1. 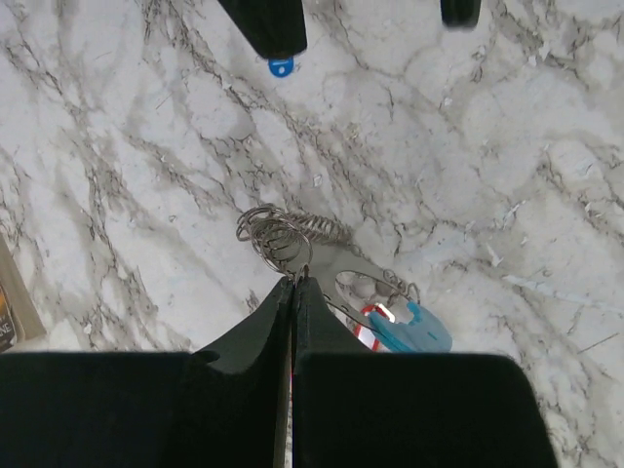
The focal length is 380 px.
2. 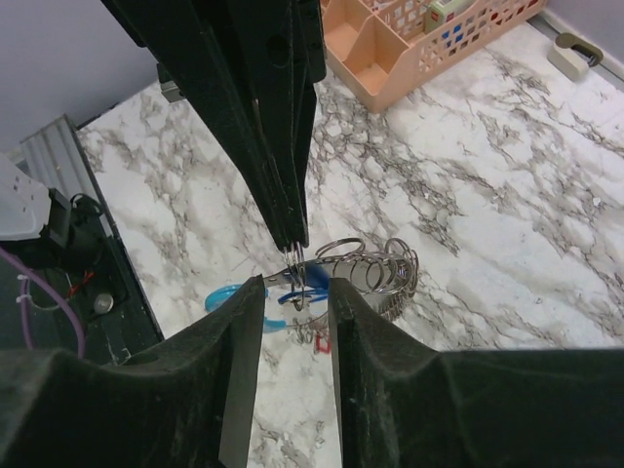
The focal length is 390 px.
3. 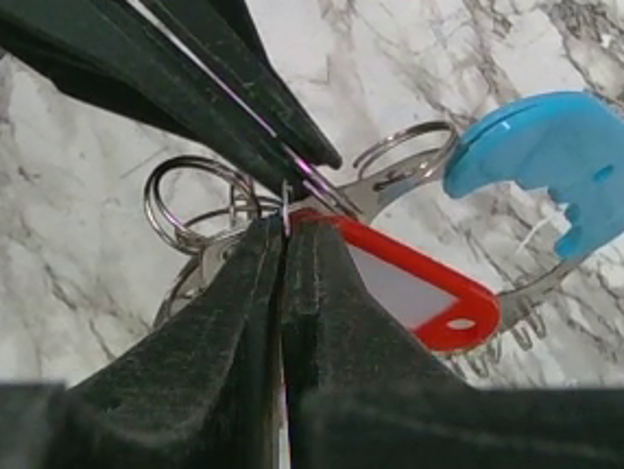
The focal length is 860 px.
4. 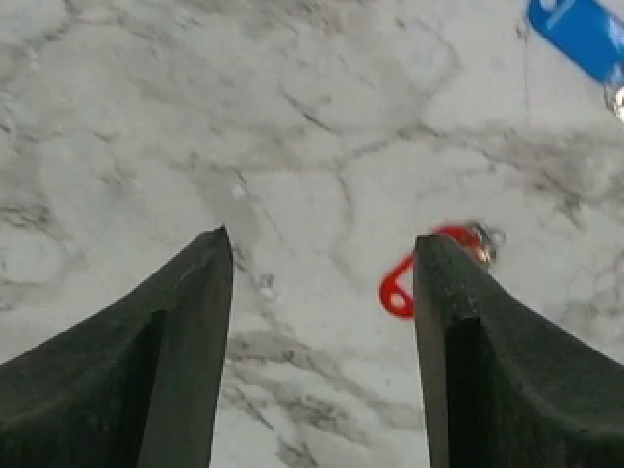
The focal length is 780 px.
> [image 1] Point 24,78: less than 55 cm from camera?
Yes.
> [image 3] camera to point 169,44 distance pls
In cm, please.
15 cm.
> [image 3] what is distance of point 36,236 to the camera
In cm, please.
48 cm.
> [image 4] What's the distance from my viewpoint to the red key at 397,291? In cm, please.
32 cm.
